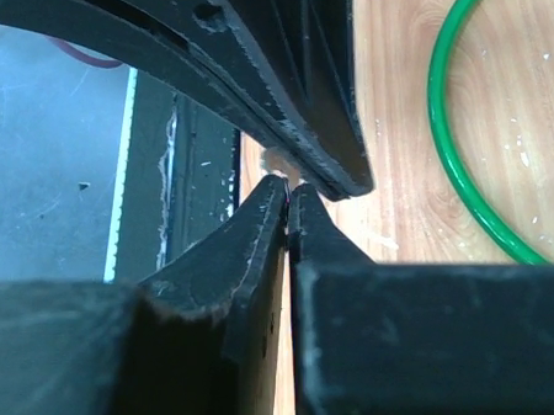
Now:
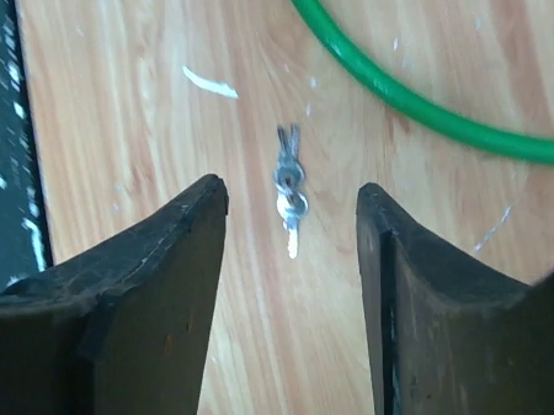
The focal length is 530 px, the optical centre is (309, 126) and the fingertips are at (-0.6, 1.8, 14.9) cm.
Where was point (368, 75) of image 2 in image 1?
[510, 243]
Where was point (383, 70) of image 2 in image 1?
[523, 241]
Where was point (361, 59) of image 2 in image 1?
[504, 229]
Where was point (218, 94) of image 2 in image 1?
[383, 245]
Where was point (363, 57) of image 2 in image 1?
[506, 228]
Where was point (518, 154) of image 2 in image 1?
out of view
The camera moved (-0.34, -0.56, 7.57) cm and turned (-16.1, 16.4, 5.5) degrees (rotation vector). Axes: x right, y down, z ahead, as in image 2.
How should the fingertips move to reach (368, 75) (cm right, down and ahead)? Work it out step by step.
Same point in image 1: (510, 243)
Lens distortion: small
Without the rotation = (510, 243) rotated by (16.1, -16.4, -5.5) degrees = (349, 78)
Parallax in x = 349 - 368 = -19 px
Pixels from centre = 349 - 309 = 40 px
Depth = (focal length · move right - pixels from centre · move ahead) / parallax = (530 · (-0.34) - 40 · 7.57) / (-19) = (-180.2 - 302.8) / (-19) = -483 / (-19) = 25.4 cm
Right of the camera = (x - centre x) · depth / focal length = (368 - 309) · 25.4 / 530 = 2.8 cm
Down from the camera = (y - centre y) · depth / focal length = (75 - 126) · 25.4 / 530 = -2.4 cm
From the fingertips = (right, down, depth) - fingertips = (2.8, -2.4, 25.4) - (-0.6, 1.8, 14.9) = (3.4, -4.2, 10.5) cm
If I closed now, would that point be between the fingertips? no
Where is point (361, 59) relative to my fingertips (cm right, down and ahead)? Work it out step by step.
Same point in image 1: (504, 229)
Lens distortion: small
Without the rotation = (504, 229) rotated by (16.1, -16.4, -5.5) degrees = (344, 66)
Parallax in x = 344 - 361 = -17 px
Pixels from centre = 344 - 309 = 35 px
Depth = (focal length · move right - pixels from centre · move ahead) / parallax = (530 · (-0.34) - 35 · 7.57) / (-17) = (-180.2 - 264.95) / (-17) = -445.15 / (-17) = 26.2 cm
Right of the camera = (x - centre x) · depth / focal length = (361 - 309) · 26.2 / 530 = 2.6 cm
Down from the camera = (y - centre y) · depth / focal length = (59 - 126) · 26.2 / 530 = -3.3 cm
From the fingertips = (right, down, depth) - fingertips = (2.6, -3.3, 26.2) - (-0.6, 1.8, 14.9) = (3.2, -5.1, 11.3) cm
If I closed now, would that point be between the fingertips? no
